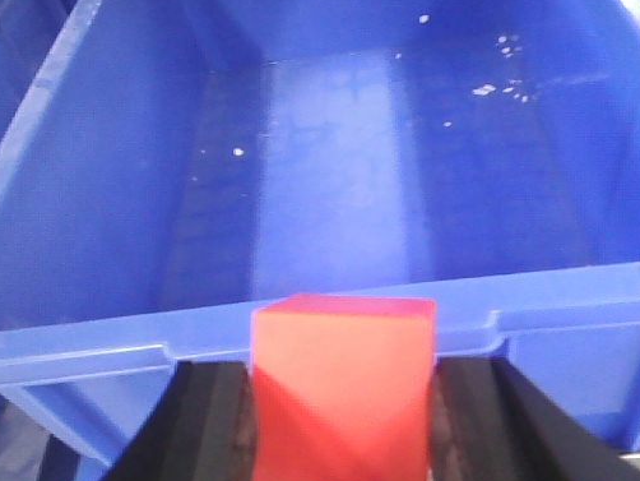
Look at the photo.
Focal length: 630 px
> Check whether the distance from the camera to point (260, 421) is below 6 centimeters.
No.
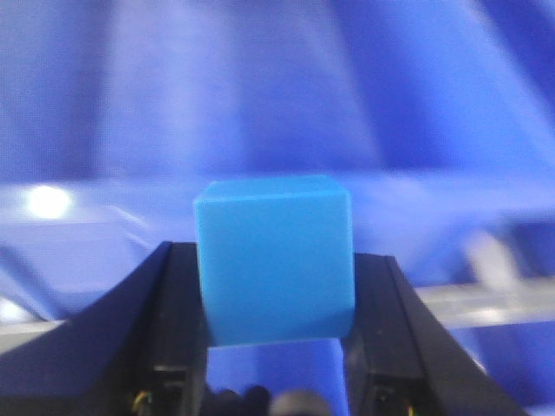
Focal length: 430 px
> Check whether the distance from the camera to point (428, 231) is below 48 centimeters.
Yes.
